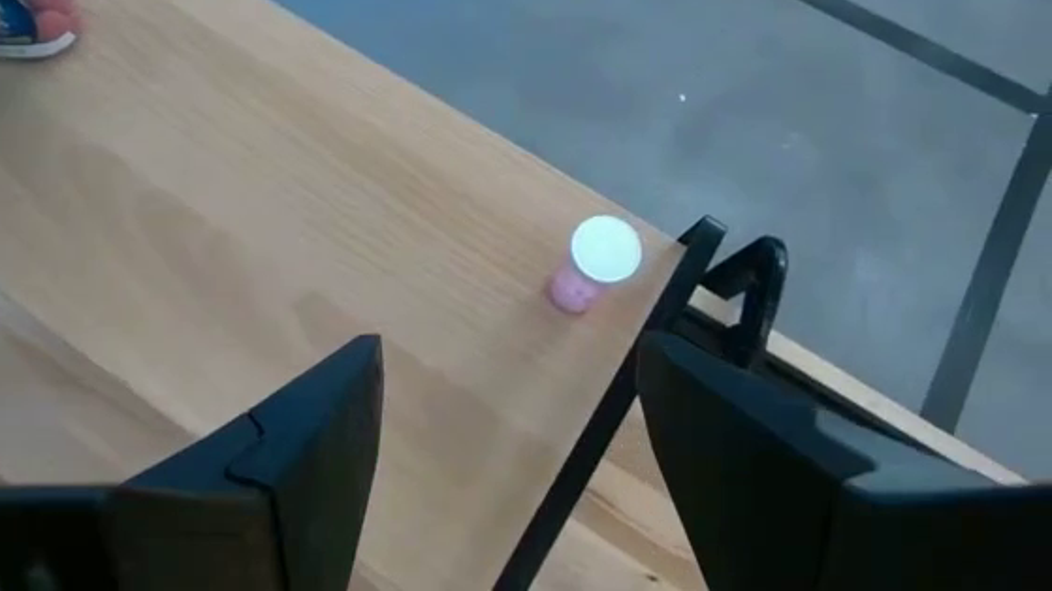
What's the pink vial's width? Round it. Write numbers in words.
two centimetres
